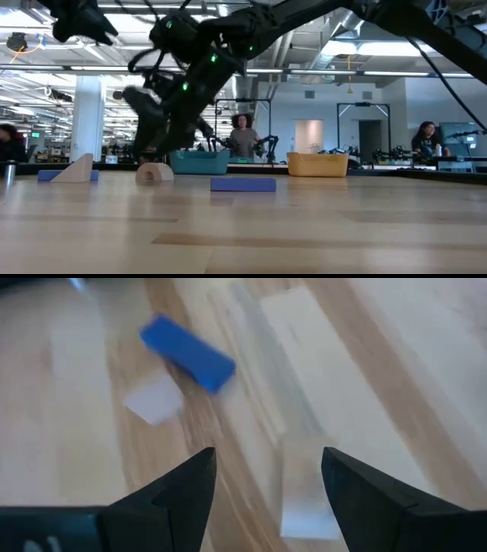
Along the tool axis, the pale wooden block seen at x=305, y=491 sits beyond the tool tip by 3.7 centimetres.
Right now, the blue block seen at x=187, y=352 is 11.9 centimetres from the gripper tips.
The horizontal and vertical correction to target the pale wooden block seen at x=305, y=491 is 3.0 centimetres to the right and 4.7 centimetres down.
